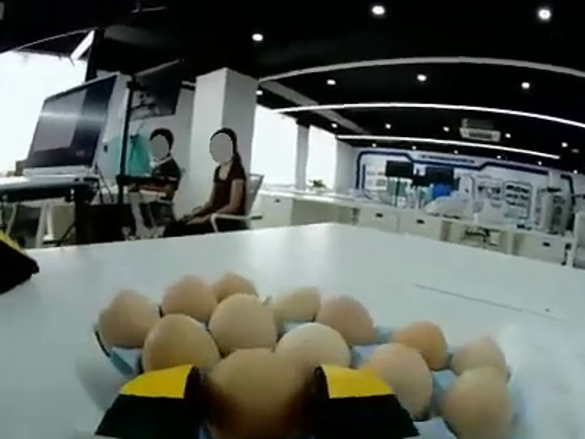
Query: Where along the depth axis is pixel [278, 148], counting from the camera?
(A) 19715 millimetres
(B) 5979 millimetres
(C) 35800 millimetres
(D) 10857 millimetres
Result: B
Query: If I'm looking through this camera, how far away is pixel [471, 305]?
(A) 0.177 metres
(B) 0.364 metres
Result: B
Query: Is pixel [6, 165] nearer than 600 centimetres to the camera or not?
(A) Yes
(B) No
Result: A
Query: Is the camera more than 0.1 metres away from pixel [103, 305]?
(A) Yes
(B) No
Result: A
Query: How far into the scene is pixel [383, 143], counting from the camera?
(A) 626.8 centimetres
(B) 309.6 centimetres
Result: A
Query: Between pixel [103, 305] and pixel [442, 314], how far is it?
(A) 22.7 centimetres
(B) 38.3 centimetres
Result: B
